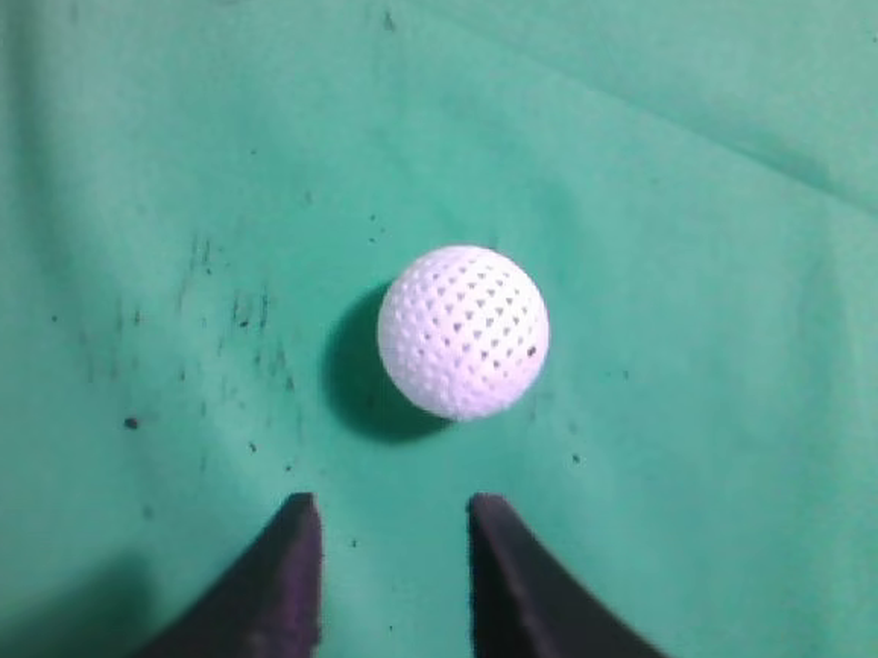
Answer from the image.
The width of the ball is 39 millimetres.
